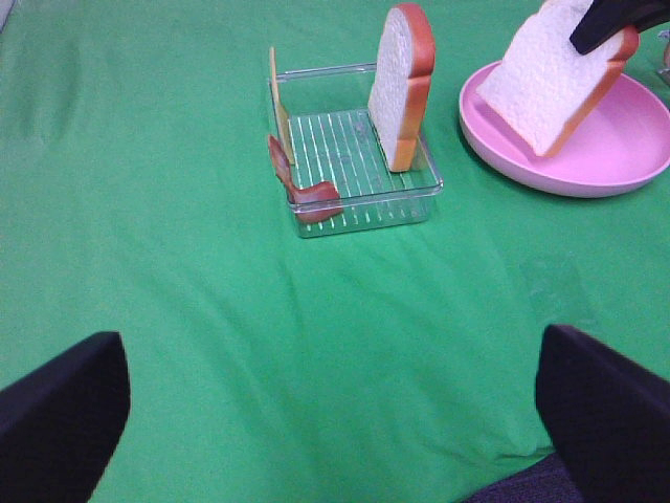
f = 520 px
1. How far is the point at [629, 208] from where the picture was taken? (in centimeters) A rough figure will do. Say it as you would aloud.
forty-nine centimetres
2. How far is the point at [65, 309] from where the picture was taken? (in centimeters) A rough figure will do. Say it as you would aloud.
forty-two centimetres
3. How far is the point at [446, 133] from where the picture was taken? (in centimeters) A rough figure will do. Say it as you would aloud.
fifty-six centimetres
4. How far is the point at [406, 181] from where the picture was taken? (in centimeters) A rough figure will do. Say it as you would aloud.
fifty-one centimetres
